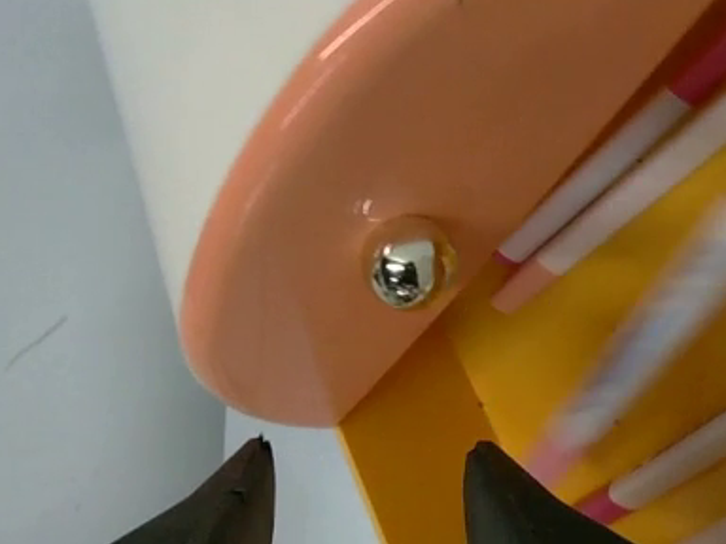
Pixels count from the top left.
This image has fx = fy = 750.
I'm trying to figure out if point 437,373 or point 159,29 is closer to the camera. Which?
Point 159,29
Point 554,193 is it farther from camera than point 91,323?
Nope
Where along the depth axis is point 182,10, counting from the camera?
~17.9 centimeters
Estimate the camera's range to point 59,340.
~73.3 centimeters
